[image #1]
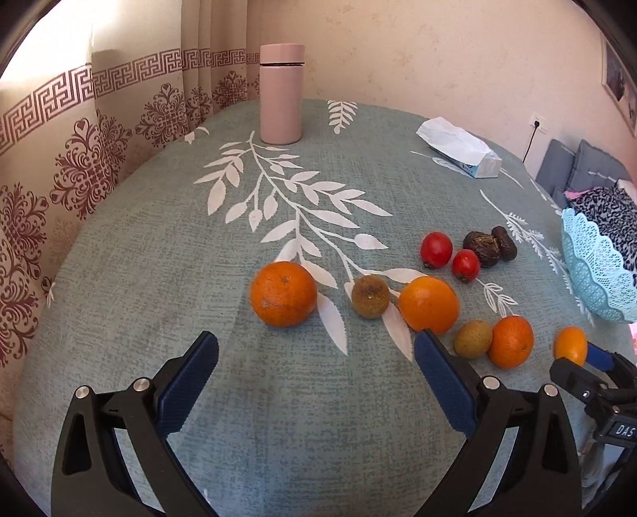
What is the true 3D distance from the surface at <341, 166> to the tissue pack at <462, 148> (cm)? 21.1 centimetres
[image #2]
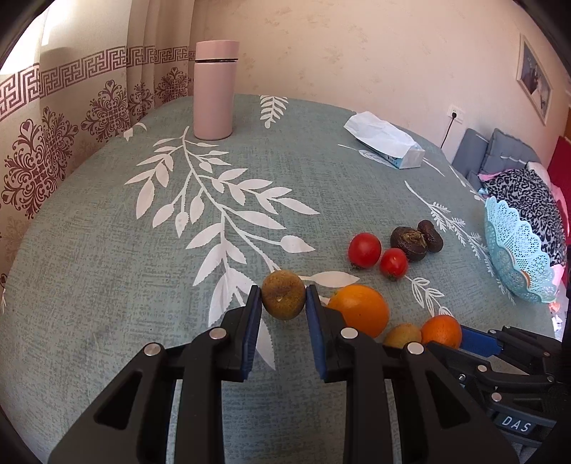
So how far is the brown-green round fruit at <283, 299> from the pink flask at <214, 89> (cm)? 29.2 centimetres
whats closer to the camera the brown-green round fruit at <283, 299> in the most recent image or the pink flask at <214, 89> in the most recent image the brown-green round fruit
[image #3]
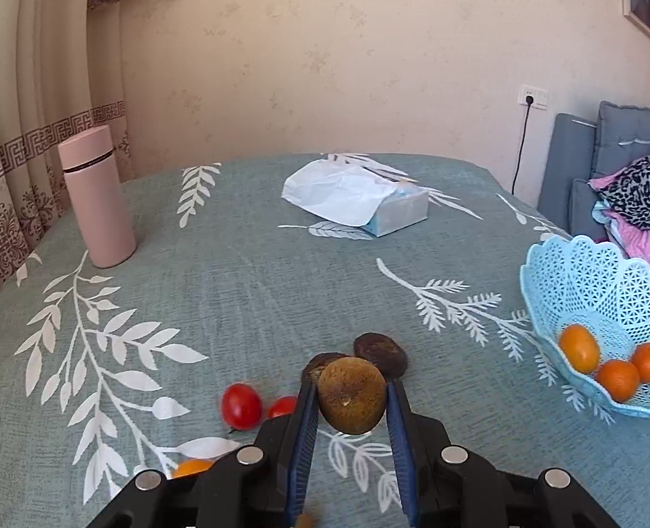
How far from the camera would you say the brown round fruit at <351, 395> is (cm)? 10.6 centimetres
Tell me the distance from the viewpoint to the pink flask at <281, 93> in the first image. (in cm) 27.9 centimetres
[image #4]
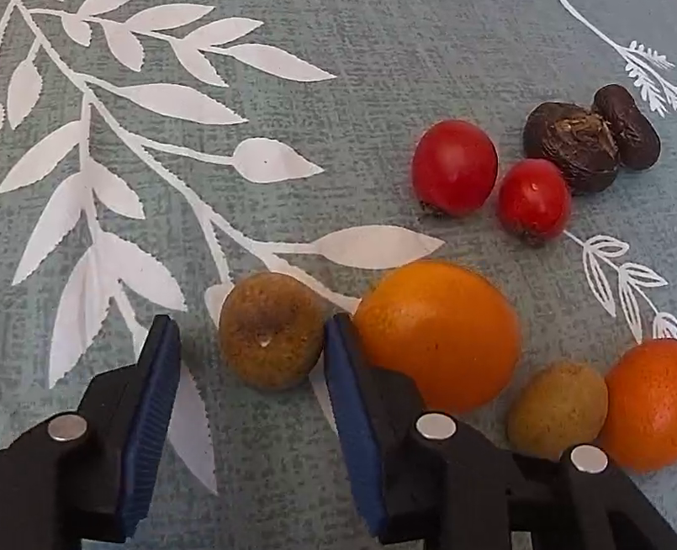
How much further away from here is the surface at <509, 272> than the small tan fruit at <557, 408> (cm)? 4.2 centimetres
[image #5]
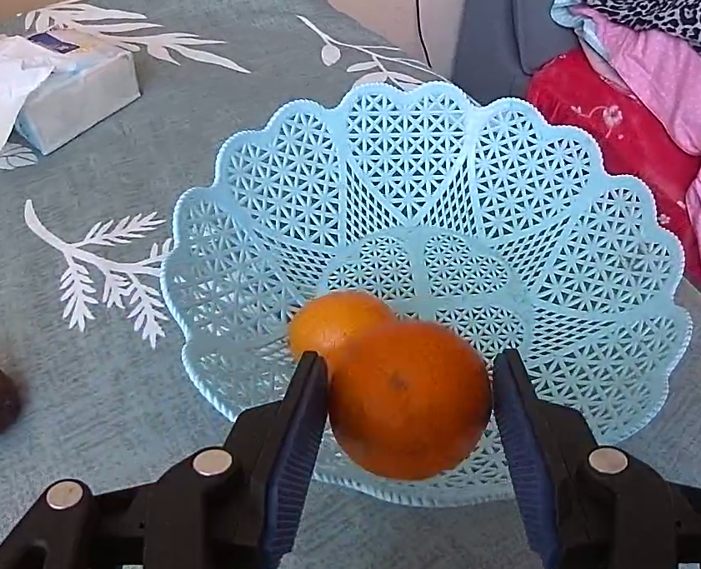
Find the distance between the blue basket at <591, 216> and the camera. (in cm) 23.4 centimetres
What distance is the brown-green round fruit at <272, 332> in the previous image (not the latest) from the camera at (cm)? 11.4 centimetres
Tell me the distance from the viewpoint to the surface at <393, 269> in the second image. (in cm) 16.3 centimetres
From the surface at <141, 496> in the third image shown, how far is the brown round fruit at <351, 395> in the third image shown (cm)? 7.2 centimetres
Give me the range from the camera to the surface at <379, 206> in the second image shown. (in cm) 24.8 centimetres
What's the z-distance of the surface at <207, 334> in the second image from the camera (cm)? 7.7 centimetres
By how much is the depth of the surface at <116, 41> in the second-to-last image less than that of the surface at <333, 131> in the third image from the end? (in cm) 91.4 centimetres
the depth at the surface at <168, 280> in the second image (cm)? 14.0 centimetres
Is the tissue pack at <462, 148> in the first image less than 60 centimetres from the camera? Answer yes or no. yes
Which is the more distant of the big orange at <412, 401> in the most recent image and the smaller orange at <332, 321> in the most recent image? the smaller orange
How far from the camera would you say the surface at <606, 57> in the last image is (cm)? 111.0 centimetres
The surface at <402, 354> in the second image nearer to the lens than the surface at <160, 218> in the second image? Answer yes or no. yes
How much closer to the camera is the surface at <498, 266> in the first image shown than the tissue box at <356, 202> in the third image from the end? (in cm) 16.7 centimetres
